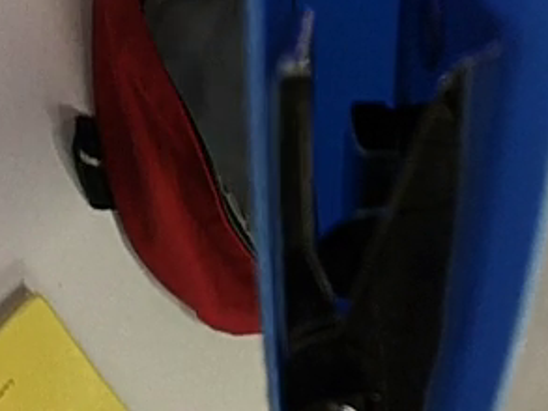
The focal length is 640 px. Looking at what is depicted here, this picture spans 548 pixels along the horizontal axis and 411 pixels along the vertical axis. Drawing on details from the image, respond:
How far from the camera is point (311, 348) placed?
6.3cm

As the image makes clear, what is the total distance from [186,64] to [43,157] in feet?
0.399

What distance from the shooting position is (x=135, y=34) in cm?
34.0

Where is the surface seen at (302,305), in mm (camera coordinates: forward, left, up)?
(63, -3, -10)

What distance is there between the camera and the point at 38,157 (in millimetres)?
338

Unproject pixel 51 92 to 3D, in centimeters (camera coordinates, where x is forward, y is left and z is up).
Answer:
(35.0, 13.0, 6.3)

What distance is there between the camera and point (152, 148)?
13.88 inches

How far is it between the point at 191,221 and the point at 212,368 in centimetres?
11.6

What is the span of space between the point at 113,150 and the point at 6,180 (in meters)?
0.069

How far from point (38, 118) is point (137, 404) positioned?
17.5 centimetres

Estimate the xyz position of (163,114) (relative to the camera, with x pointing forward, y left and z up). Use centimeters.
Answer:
(34.5, 6.1, 4.9)

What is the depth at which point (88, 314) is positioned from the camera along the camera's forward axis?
1.152ft

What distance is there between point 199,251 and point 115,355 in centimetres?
8.0

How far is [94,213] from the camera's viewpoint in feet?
1.197

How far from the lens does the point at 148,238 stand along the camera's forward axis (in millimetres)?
376

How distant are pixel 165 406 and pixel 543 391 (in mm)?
585

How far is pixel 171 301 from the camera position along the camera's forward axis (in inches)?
15.96

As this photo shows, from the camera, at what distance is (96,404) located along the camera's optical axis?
0.327 metres
